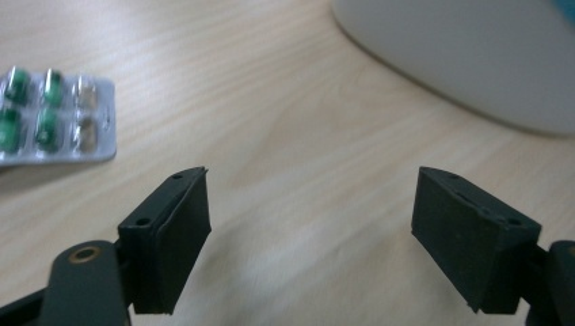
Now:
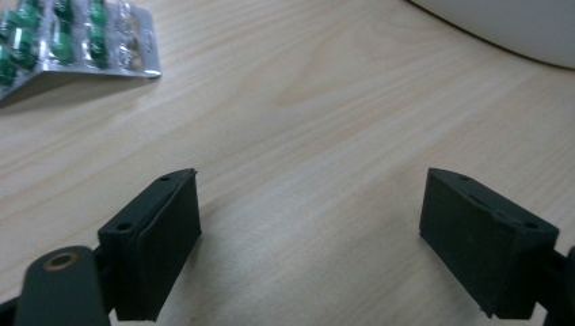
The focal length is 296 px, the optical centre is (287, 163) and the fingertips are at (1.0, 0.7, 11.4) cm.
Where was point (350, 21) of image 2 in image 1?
[317, 84]
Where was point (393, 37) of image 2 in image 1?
[361, 101]
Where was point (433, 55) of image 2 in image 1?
[402, 120]
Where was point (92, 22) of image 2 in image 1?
[45, 103]
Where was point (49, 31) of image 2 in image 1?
out of view
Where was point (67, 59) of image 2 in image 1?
[12, 148]
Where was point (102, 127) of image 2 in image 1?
[55, 213]
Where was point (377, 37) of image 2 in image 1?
[344, 102]
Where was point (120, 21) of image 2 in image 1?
[77, 97]
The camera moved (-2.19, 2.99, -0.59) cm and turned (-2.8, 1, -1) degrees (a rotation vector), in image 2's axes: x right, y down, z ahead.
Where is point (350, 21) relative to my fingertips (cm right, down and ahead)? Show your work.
In image 1: (317, 84)
Lens distortion: small
Corrected for the turn = (317, 84) rotated by (2.8, -1, 1) degrees = (314, 69)
Disparity in y = 69 - 21 = 48 px
Pixels from centre = 69 - 163 = -94 px
Depth = (focal length * move down - pixels from centre * move ahead) / disparity = (296 * 2.99 - (-94) * (-0.59)) / 48 = (885.04 - 55.46) / 48 = 829.58 / 48 = 17.3 cm
Right of the camera = (x - centre x) * depth / focal length = (350 - 287) * 17.3 / 296 = 3.7 cm
Down from the camera = (y - centre y) * depth / focal length = (21 - 163) * 17.3 / 296 = -8.3 cm
From the fingertips = (right, down, depth) - fingertips = (3.7, -8.3, 17.3) - (1.0, 0.7, 11.4) = (2.7, -9.0, 5.9) cm
Between the fingers? no
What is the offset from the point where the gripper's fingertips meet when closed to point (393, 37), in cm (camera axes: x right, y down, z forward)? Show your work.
In image 1: (361, 101)
Lens distortion: small
Corrected for the turn = (361, 101) rotated by (2.8, -1, 1) degrees = (358, 87)
Disparity in y = 87 - 37 = 50 px
Pixels from centre = 87 - 163 = -76 px
Depth = (focal length * move down - pixels from centre * move ahead) / disparity = (296 * 2.99 - (-76) * (-0.59)) / 50 = (885.04 - 44.84) / 50 = 840.2 / 50 = 16.8 cm
Right of the camera = (x - centre x) * depth / focal length = (393 - 287) * 16.8 / 296 = 6.0 cm
Down from the camera = (y - centre y) * depth / focal length = (37 - 163) * 16.8 / 296 = -7.2 cm
From the fingertips = (right, down, depth) - fingertips = (6.0, -7.2, 16.8) - (1.0, 0.7, 11.4) = (5.0, -7.9, 5.4) cm
Between the fingers? no
